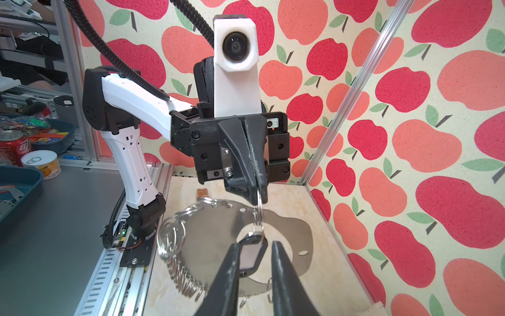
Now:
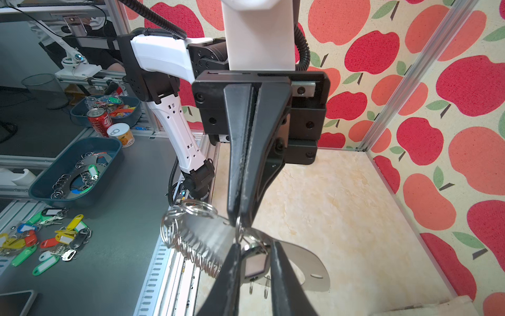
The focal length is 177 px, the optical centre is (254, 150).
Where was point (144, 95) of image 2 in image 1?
[100, 124]
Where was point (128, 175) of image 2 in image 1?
[46, 214]
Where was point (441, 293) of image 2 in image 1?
[364, 304]
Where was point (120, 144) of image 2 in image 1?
[40, 175]
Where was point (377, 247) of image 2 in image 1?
[317, 271]
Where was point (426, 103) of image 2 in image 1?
[343, 149]
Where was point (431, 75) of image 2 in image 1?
[344, 128]
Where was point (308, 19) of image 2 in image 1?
[259, 78]
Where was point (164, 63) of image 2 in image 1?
[133, 100]
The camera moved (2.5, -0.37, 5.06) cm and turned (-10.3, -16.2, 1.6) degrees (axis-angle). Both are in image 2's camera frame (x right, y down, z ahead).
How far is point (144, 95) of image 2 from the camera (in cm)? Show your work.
In image 1: (100, 124)
Lens distortion: small
Without the rotation = (100, 124) rotated by (10.3, 16.2, -1.6) degrees = (168, 101)
Shift in x = 168 − 144 = 24 px
Pixels from centre = 168 − 254 = -86 px
Depth = (focal length × move right − pixels from centre × move ahead) / shift = (177 × 2.5 − (-86) × 5.06) / 24 = (442.5 − (-435.16)) / 24 = 877.66 / 24 = 36.6 cm
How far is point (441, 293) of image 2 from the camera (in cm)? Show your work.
In image 1: (364, 304)
Lens distortion: small, but non-square pixels can throw off triangulation
Depth ≈ 49.4 cm
